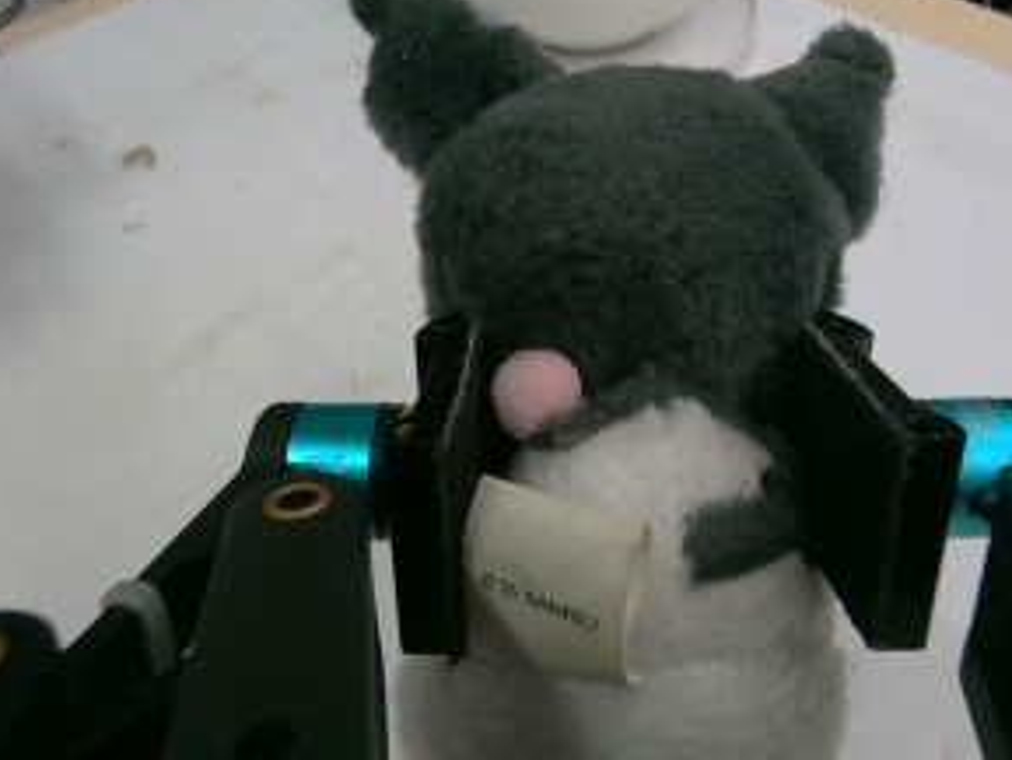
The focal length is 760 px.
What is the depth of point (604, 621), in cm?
7.0
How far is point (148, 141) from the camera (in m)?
0.40
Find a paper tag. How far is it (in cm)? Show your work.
Position in the image: (555, 555)
Edge pixels: (543, 670), (562, 503)
Apparent size = √((562 − 543)² + (670 − 503)²) = 168 px
True size ≈ 1.7 cm
Depth = focal length × true size / apparent size = 760 × 1.7 / 168 = 7.7 cm
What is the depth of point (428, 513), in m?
0.07
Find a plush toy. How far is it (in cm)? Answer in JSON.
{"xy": [646, 208], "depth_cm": 7.9}
